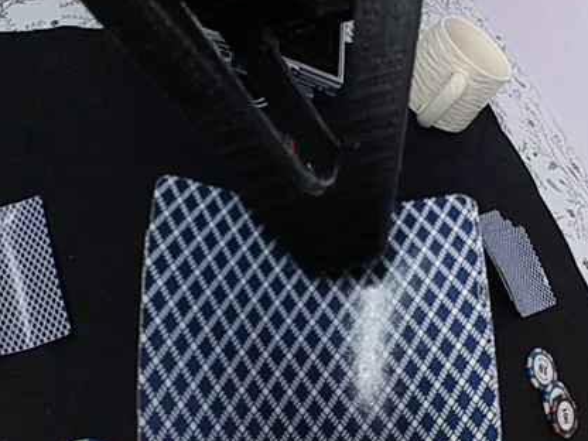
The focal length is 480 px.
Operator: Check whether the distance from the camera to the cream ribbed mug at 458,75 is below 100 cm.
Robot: yes
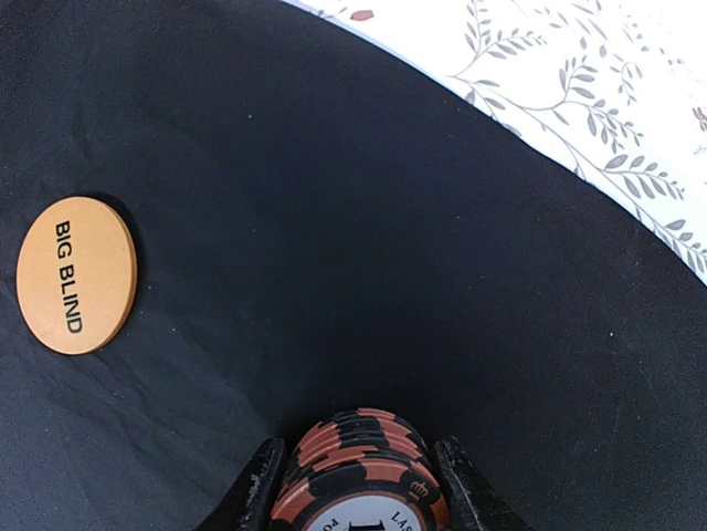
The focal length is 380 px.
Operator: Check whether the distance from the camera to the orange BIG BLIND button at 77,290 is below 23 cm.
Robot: yes
